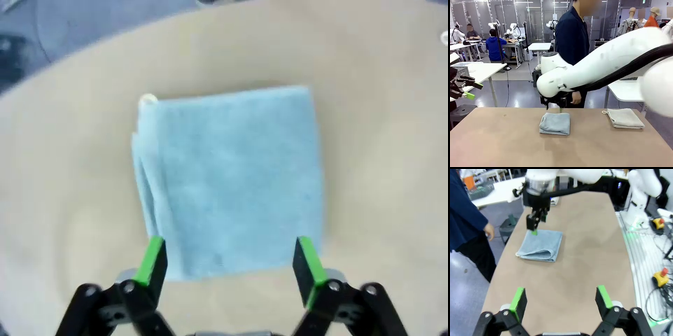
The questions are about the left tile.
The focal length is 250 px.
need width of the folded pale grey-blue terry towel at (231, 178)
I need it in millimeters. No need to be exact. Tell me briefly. My estimate is 194mm.
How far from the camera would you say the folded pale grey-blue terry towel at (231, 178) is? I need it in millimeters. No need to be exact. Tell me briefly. I'd say 254mm.
